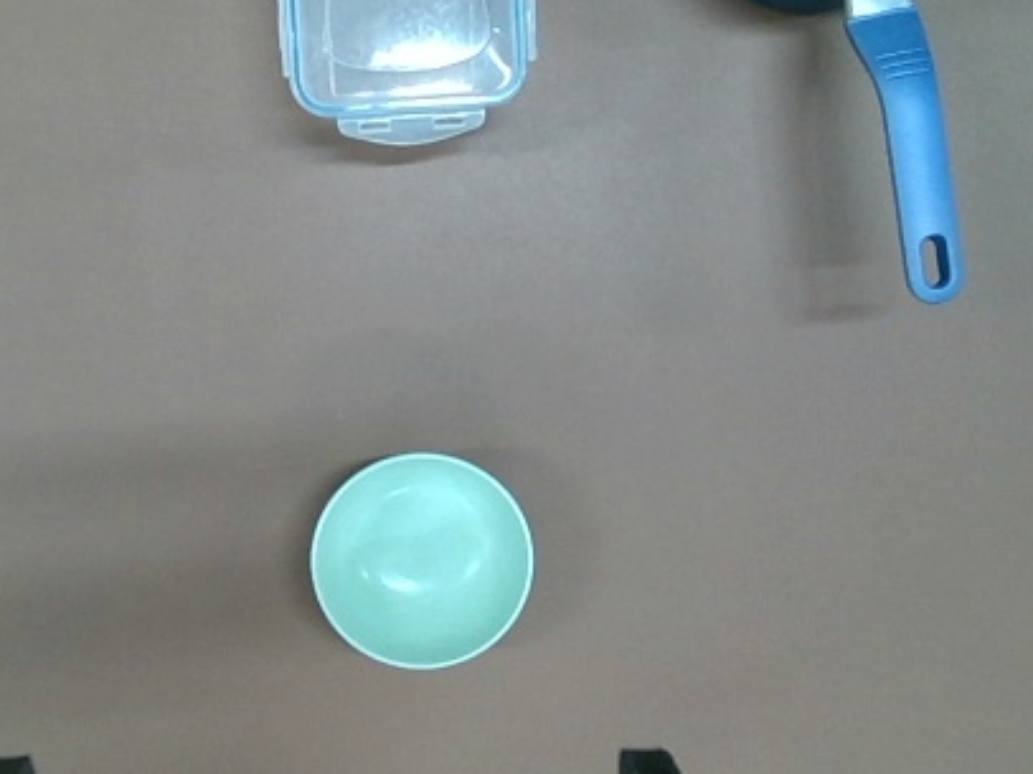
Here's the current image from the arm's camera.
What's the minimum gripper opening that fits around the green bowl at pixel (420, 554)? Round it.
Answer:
I'd estimate 0.14m.
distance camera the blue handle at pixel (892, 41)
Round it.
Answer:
Its depth is about 0.52m.
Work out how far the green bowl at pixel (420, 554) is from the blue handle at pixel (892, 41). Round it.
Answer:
Straight line: 0.40m.
